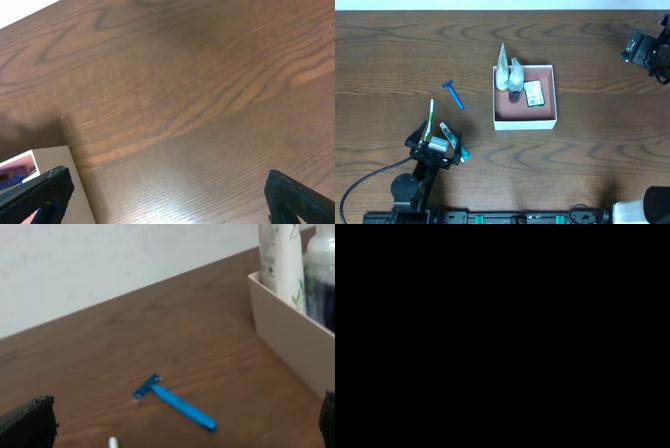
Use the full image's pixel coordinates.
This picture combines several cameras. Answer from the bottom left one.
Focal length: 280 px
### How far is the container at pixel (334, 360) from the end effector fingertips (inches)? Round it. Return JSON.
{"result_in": 7}

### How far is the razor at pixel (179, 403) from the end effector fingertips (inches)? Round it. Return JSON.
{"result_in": 9}

